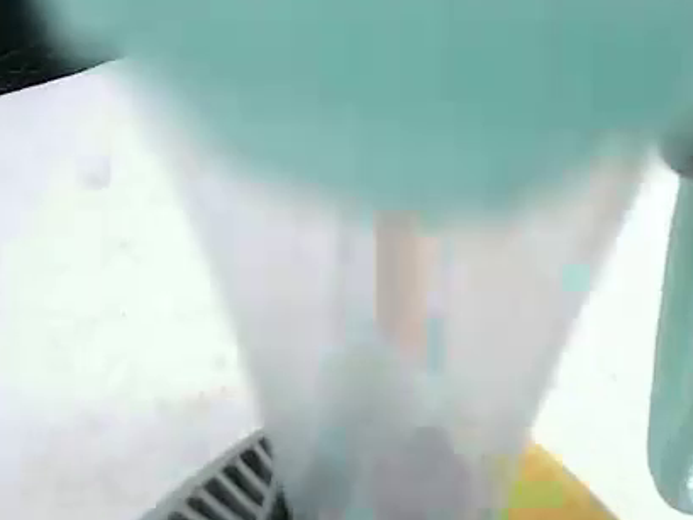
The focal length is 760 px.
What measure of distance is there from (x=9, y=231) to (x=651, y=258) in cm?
32.3

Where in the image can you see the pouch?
(407, 88)

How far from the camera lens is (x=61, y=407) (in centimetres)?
31.5

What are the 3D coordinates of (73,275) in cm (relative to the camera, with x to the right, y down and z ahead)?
(-13.3, 0.8, 37.9)

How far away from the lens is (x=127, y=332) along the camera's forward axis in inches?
13.49

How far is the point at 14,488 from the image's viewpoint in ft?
0.945

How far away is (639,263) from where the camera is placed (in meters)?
0.333

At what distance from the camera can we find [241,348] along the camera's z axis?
327 mm

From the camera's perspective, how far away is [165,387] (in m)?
0.316

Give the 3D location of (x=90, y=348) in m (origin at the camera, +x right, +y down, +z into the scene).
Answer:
(-0.112, 0.039, 0.338)

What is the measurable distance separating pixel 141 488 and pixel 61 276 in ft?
0.458

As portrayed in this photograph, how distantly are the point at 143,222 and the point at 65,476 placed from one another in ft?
0.501

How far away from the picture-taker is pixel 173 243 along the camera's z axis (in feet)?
1.274

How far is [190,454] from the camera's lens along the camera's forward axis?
0.288 m
